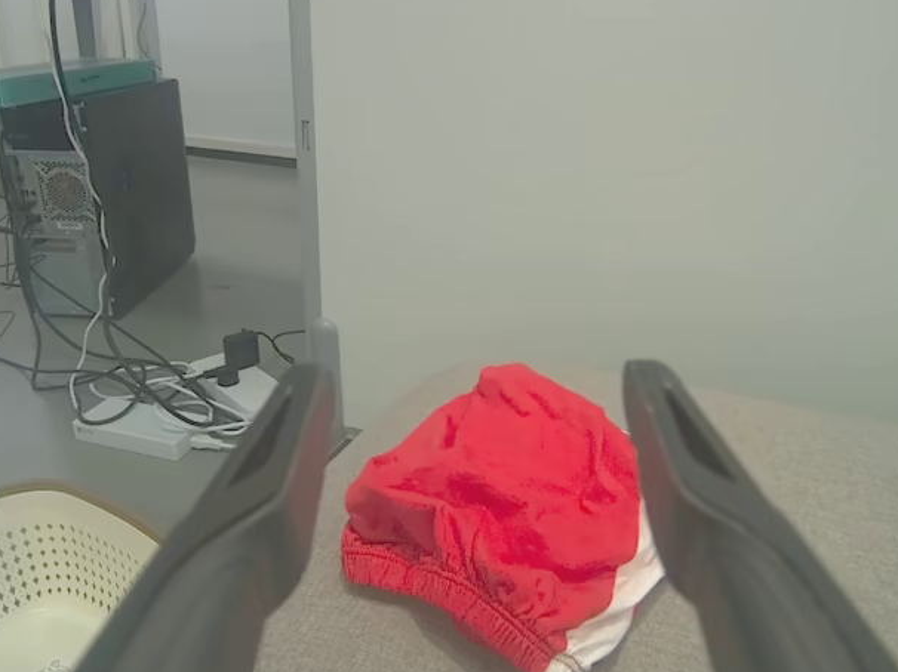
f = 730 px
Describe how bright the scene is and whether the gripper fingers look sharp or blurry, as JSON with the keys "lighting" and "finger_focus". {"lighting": "bright", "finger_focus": "blurry"}
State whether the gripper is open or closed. The gripper is open.
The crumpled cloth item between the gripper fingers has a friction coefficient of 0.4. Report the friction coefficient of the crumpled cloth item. The friction coefficient of the crumpled cloth item is 0.4.
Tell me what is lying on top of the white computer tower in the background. The computer tower is black rather than white, and a teal, flat object is lying on top of it.
